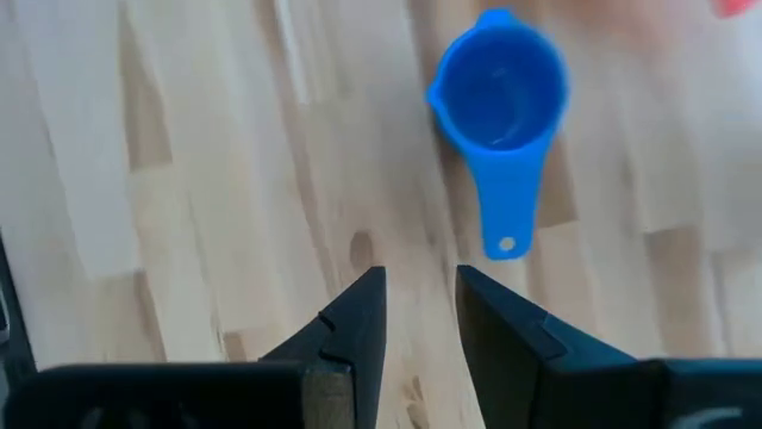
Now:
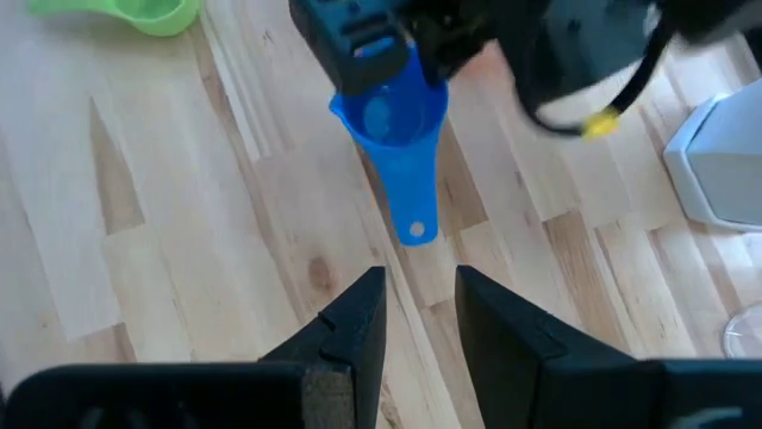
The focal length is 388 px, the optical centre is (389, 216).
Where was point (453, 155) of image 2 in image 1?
hidden
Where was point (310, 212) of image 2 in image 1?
[360, 178]
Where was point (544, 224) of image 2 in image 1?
[648, 236]
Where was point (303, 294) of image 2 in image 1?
[340, 272]
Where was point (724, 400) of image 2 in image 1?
on the gripper
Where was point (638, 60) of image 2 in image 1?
moved
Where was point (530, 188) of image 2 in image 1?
[640, 188]
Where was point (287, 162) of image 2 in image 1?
[341, 112]
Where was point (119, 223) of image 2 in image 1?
[145, 159]
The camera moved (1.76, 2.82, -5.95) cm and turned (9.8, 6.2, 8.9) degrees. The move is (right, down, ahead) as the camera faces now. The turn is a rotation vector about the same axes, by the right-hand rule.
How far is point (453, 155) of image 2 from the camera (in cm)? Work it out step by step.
In image 1: hidden, so can't triangulate
Depth by eye ≈ 34.4 cm
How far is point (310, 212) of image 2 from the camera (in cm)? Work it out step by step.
In image 1: (360, 178)
Lens distortion: small
With the camera's turn undone = (360, 178) rotated by (-9.8, -6.2, -8.9) degrees = (317, 253)
Parallax in y = 253 − 212 = 41 px
Pixels from centre = 253 − 216 = 37 px
Depth = (focal length × move down − pixels from centre × move ahead) / parallax = (388 × 2.82 − 37 × (-5.95)) / 41 = (1094.16 − (-220.15)) / 41 = 1314.31 / 41 = 32.1 cm
